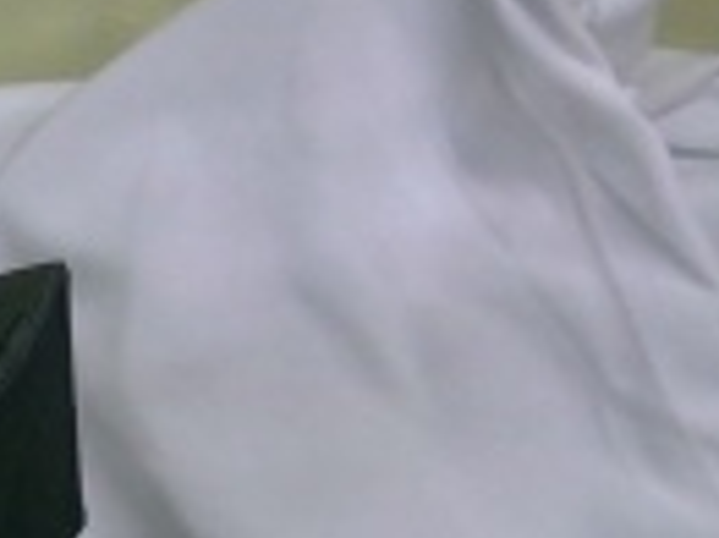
> Please tell me the depth of the spot at (710, 112) as seen from the camera.
About 7.1 inches
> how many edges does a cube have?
12 edges
> In this photo, does the white cloth @ (408, 441) lie less than 9 inches from the point the shot was taken from?
Yes
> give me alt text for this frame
Blurry close-up of rumpled pale fabric with a dark shape at the left edge.
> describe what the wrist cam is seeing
Pale, wrinkled fabric fills most of the view, with deeper folds toward the right. A dark, flat-sided shape pokes in at the left edge, probably part of the gripper. A bit of yellowish-green background shows in the top corners.
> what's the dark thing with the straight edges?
It looks like part of the robot's gripper, though only a piece of it is in view.
